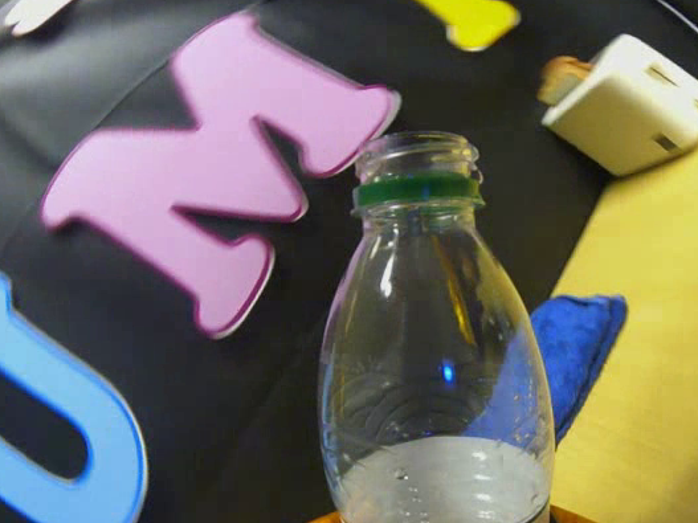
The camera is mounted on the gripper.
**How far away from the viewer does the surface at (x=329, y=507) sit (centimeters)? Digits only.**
44.7

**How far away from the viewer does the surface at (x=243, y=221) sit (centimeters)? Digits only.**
45.1

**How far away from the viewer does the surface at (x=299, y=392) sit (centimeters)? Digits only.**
44.9

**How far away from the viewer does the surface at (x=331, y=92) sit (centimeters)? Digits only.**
48.6

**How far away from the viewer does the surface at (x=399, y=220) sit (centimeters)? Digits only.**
9.7

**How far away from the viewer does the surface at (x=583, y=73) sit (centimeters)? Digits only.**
45.7

